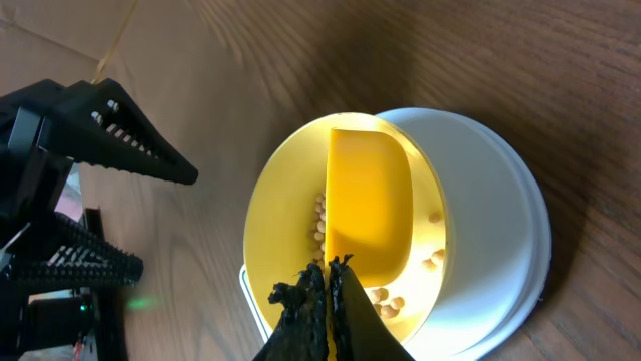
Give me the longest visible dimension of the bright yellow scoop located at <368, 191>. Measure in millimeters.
approx. 57 mm
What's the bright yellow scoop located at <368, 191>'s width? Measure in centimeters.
approx. 3 cm
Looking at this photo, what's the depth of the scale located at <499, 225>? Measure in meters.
approx. 0.15 m
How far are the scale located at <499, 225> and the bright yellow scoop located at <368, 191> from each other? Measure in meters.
approx. 0.08 m
